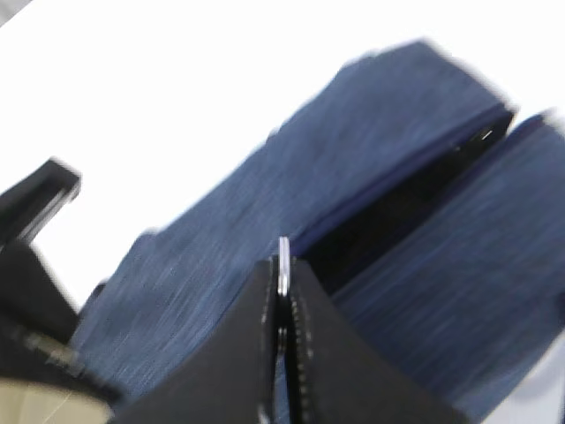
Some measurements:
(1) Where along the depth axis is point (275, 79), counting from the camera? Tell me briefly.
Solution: The picture puts point (275, 79) at a depth of 42.5cm.
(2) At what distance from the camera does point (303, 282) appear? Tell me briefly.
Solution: The camera sees point (303, 282) at a depth of 10.1cm.
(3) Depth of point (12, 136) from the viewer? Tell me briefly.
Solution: Measured from the camera, point (12, 136) is 52.5cm away.
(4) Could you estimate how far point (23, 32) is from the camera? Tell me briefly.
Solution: The distance between the lens and point (23, 32) is 59.6cm.
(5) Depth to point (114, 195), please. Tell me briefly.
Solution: Point (114, 195) sits 43.9cm from the camera.
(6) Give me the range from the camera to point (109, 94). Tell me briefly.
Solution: Along the camera's viewing axis, point (109, 94) is 49.6cm out.
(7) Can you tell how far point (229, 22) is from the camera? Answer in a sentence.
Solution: The distance between the camera and point (229, 22) comes out to 47.3cm.
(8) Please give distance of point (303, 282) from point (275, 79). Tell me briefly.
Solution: Taking depth into account, point (303, 282) and point (275, 79) are 35.1cm apart.
